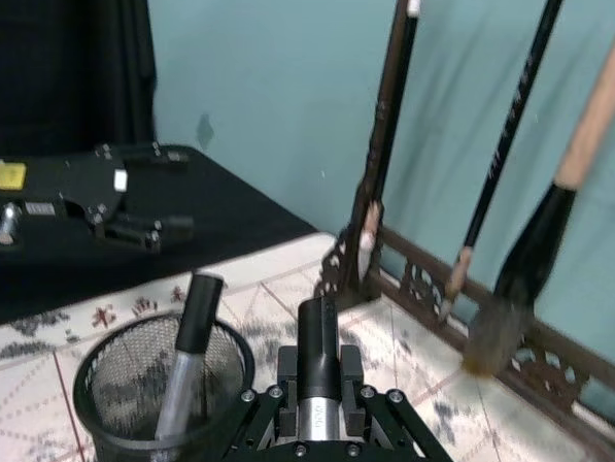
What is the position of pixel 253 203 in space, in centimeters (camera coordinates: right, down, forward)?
(-7.5, -3.8, 57.0)

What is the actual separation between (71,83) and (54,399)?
0.784 meters

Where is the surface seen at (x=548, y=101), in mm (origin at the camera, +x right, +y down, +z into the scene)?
(189, -102, 319)

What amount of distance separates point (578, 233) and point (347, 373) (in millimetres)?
277

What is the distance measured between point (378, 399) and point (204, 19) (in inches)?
26.74

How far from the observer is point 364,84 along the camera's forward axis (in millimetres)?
453

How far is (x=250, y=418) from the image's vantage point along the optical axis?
0.136 m

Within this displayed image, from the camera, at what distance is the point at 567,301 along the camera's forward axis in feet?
1.145

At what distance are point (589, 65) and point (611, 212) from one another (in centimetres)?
11.0

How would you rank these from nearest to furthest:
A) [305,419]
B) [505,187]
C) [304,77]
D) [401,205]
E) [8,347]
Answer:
[305,419] < [8,347] < [505,187] < [401,205] < [304,77]

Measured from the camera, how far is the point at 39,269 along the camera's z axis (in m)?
0.397

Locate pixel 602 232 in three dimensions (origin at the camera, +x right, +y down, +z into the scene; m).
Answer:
(0.229, 0.001, 0.318)

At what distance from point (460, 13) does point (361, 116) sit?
0.489ft

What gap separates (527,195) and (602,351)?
0.466ft

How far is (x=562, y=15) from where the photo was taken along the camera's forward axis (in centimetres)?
29.7

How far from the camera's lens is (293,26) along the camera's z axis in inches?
20.04

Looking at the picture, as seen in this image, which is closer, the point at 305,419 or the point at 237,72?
the point at 305,419

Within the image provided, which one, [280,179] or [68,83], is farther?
[68,83]

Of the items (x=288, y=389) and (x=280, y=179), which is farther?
(x=280, y=179)

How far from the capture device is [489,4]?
1.089ft

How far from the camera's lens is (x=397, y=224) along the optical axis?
0.470 metres

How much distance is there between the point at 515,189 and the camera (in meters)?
0.357

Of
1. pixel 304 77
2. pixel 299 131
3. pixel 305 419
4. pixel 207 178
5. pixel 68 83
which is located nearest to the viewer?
pixel 305 419
